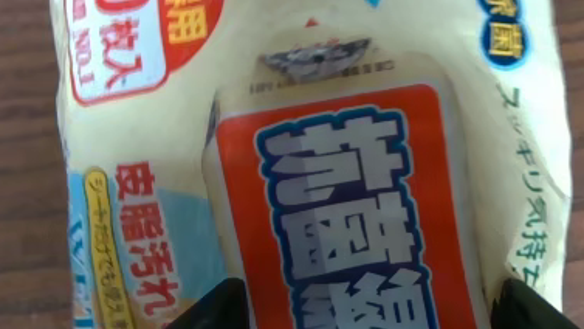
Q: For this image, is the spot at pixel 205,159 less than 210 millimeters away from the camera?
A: yep
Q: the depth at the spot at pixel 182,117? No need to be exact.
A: Maybe 96 millimeters.
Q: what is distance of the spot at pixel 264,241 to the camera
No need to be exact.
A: The camera is 92 millimeters from the spot at pixel 264,241.
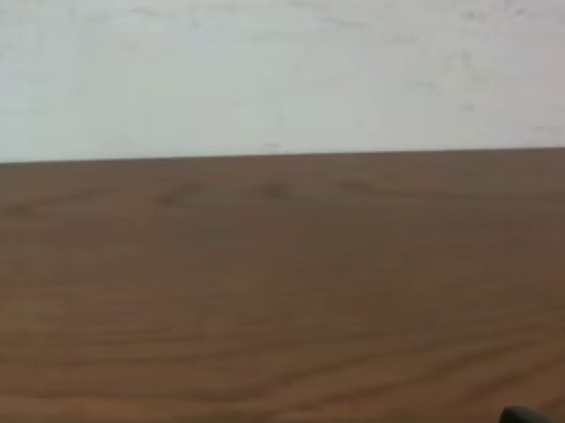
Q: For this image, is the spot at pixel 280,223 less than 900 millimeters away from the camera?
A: yep
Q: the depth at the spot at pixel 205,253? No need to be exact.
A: Maybe 454 millimeters.
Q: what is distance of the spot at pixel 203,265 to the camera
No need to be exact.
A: The camera is 441 millimeters from the spot at pixel 203,265.
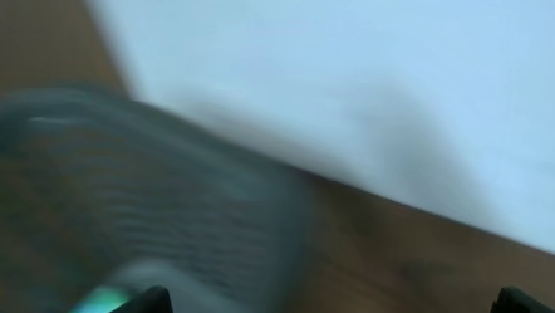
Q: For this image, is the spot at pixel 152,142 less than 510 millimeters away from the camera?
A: yep
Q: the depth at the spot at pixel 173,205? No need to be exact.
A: Maybe 403 millimeters.
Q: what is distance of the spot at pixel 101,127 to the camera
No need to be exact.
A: The camera is 368 millimeters from the spot at pixel 101,127.
